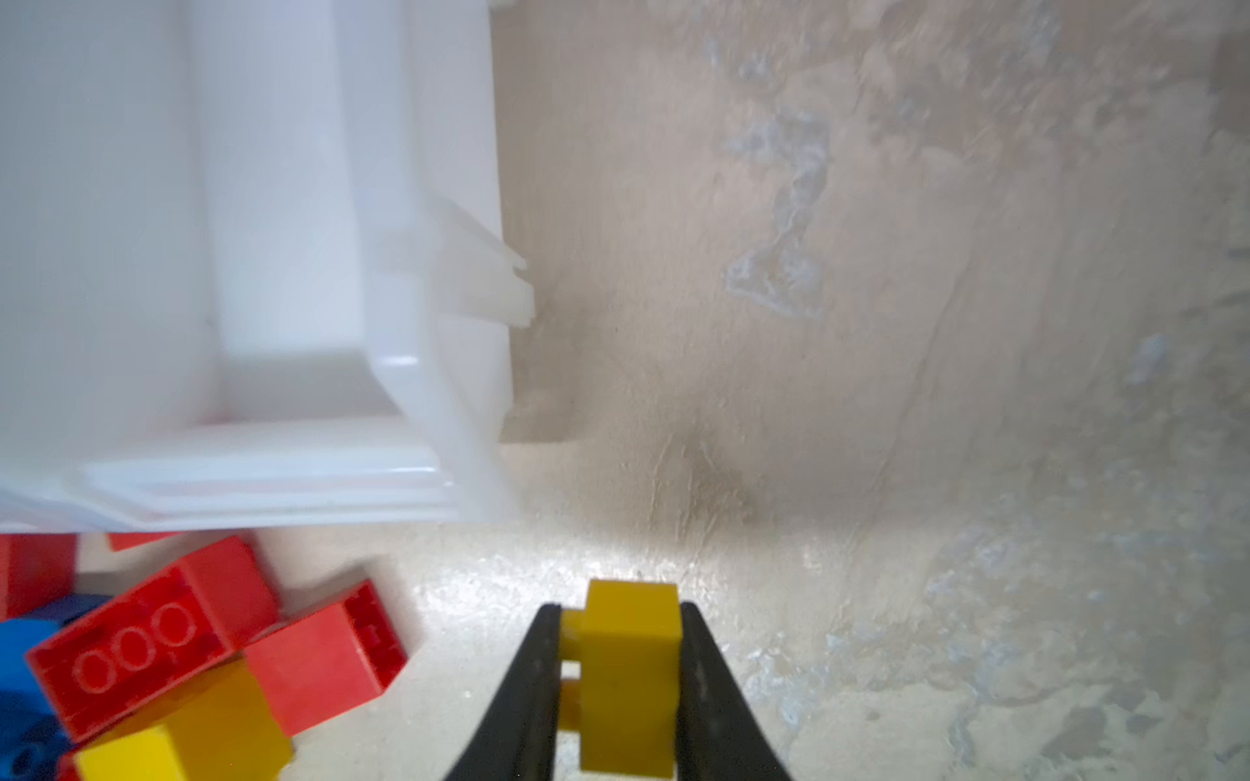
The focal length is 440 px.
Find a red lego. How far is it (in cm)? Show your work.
Position in the image: (332, 660)
Edges: (305, 616), (352, 707)
Apparent span = sqrt((352 - 305)**2 + (707 - 616)**2) = 102 px
Physical span ~ 3.3 cm
Distance = focal length * physical span / apparent span = 440 * 3.3 / 102 = 14.2 cm
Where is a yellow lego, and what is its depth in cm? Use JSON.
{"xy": [206, 733], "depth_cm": 14.1}
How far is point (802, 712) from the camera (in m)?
0.148
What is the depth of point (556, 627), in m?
0.085
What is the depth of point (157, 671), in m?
0.145
